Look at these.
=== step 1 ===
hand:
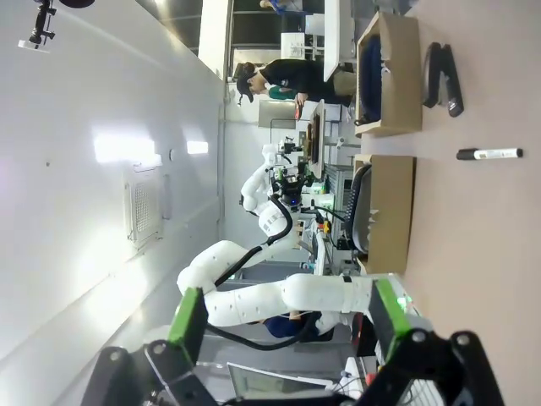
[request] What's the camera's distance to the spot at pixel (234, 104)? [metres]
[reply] 5.88
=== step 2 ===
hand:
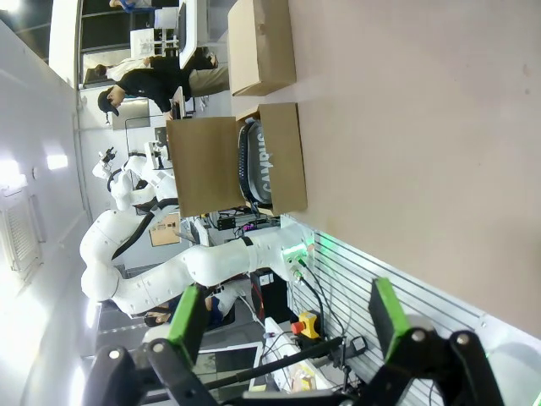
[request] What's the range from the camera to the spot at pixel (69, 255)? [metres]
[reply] 3.70
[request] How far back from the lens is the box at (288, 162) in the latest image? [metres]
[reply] 0.67
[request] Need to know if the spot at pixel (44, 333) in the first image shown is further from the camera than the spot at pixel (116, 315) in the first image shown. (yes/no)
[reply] no
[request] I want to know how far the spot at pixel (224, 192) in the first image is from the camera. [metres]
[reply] 6.20
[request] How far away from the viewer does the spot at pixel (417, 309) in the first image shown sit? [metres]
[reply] 0.50
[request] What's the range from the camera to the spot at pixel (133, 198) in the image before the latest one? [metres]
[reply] 2.83
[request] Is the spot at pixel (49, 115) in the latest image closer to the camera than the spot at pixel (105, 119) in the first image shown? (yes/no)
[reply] no
